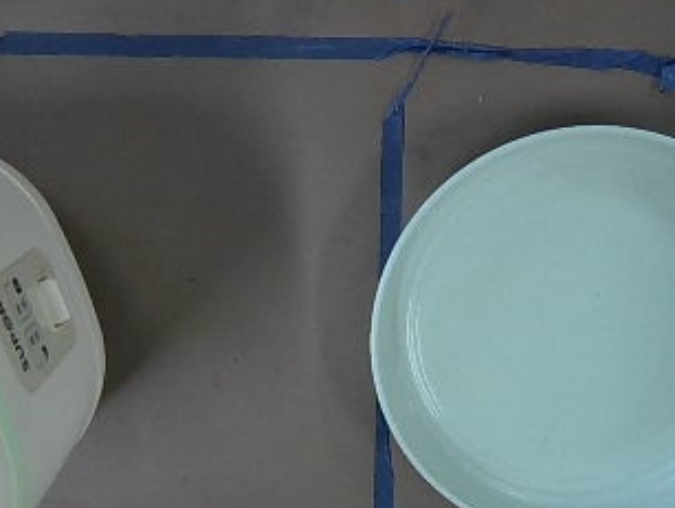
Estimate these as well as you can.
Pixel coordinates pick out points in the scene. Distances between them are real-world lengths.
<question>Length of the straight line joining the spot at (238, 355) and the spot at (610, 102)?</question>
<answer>It comes to 21.3 cm.</answer>
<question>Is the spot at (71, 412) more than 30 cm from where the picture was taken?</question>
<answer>Yes</answer>
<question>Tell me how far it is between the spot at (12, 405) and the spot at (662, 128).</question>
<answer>Around 30.1 cm, point to point.</answer>
